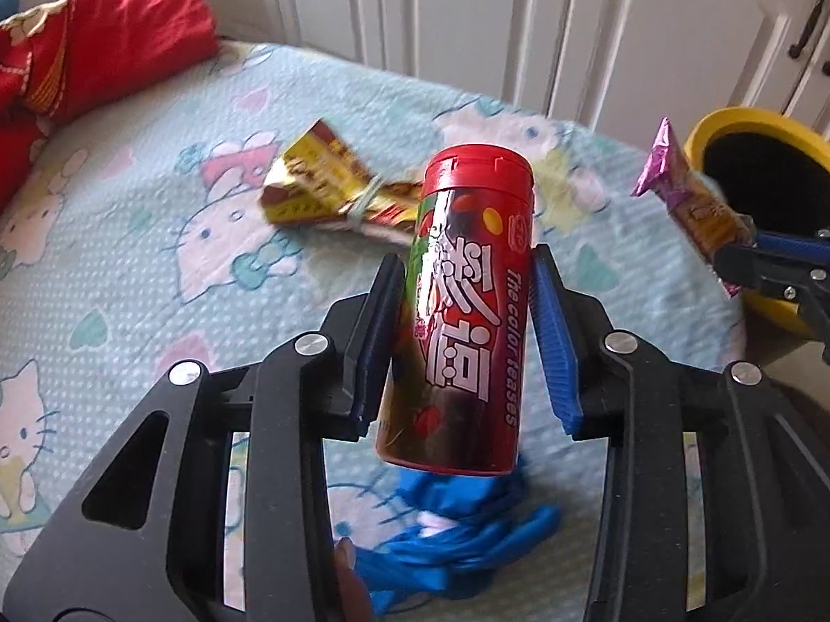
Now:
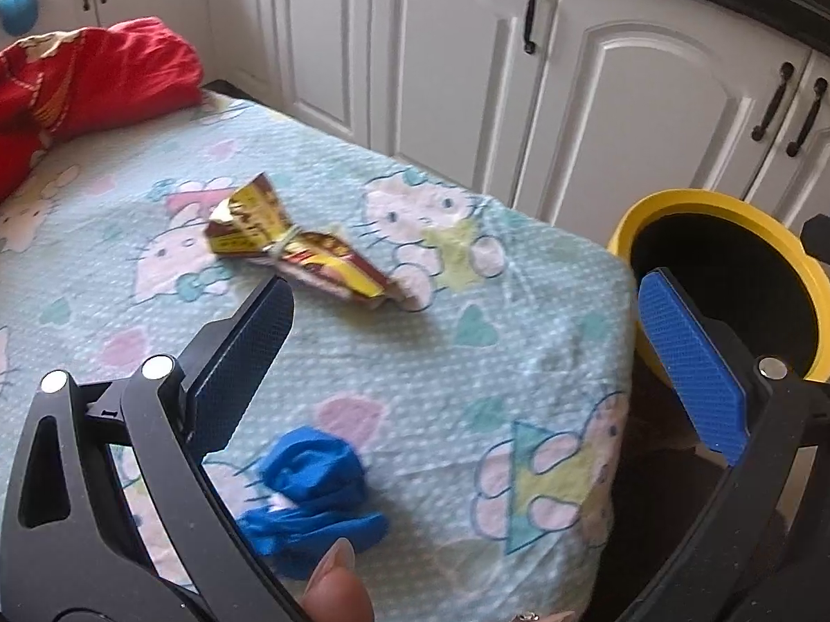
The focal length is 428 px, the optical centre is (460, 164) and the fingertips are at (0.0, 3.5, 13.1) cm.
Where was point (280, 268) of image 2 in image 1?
[363, 232]
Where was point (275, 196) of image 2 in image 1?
[343, 145]
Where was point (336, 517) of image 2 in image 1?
[506, 525]
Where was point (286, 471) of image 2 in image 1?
[438, 486]
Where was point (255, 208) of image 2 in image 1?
[319, 163]
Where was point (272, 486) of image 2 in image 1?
[419, 505]
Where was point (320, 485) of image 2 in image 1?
[488, 495]
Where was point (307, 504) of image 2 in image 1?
[471, 519]
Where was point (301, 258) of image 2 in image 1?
[391, 216]
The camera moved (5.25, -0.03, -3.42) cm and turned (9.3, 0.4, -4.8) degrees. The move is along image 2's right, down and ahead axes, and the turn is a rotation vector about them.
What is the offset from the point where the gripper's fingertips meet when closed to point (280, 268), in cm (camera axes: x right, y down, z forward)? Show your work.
Match in image 1: (363, 232)
Lens distortion: too large to triangulate
Depth by eye ≈ 22.5 cm
Right of the camera ≈ -10.4 cm
Down from the camera ≈ 6.0 cm
From the fingertips = (right, down, depth) - fingertips = (-10.4, 6.0, 22.5) - (0.0, 3.5, 13.1) = (-10.4, 2.5, 9.4) cm
Between the fingers? no
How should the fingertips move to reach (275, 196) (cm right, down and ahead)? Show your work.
Match in image 1: (343, 145)
Lens distortion: too large to triangulate
Depth by eye ≈ 25.2 cm
Right of the camera ≈ -11.7 cm
Down from the camera ≈ 2.1 cm
From the fingertips = (right, down, depth) - fingertips = (-11.7, 2.1, 25.2) - (0.0, 3.5, 13.1) = (-11.7, -1.4, 12.1) cm
Between the fingers? no
